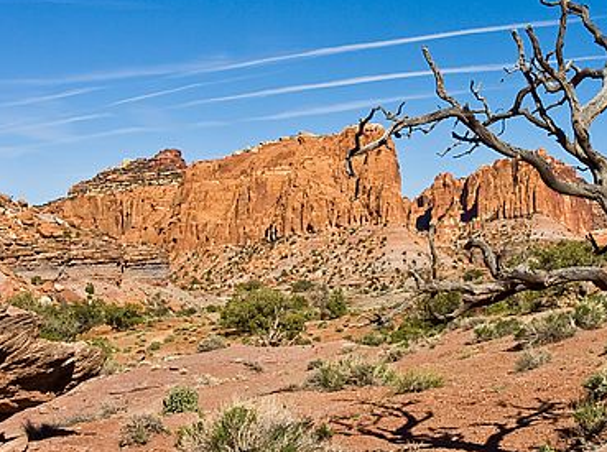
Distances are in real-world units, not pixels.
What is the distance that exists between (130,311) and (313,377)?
2760 centimetres

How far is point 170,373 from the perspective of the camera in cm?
1784

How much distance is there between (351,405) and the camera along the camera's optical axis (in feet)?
40.3

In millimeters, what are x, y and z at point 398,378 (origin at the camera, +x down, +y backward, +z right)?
(2790, -13295, 1762)

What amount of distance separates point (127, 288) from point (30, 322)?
4110 cm

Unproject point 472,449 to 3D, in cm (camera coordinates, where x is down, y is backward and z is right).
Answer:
(268, -864, 204)

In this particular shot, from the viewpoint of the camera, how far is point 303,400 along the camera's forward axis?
13.1m

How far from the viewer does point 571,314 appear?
663 inches

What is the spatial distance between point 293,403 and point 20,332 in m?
4.62

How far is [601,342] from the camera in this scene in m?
13.2

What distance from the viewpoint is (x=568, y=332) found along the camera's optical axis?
48.1 ft

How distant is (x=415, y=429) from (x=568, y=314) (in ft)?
25.3

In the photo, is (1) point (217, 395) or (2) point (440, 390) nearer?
(2) point (440, 390)

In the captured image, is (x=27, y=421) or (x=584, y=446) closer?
(x=584, y=446)

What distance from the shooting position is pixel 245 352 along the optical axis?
2162 centimetres

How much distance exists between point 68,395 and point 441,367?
7.71 meters

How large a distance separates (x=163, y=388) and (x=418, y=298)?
10.4 meters

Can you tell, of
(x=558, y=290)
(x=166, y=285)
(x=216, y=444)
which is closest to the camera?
(x=216, y=444)

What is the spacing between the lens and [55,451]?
12.3 m

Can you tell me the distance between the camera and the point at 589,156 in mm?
7301

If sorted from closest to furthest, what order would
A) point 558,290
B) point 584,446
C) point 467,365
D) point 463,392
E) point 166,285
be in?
point 584,446 < point 463,392 < point 467,365 < point 558,290 < point 166,285

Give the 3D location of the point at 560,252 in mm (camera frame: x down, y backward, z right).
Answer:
(1232, -33080, 11830)

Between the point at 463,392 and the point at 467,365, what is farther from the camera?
the point at 467,365
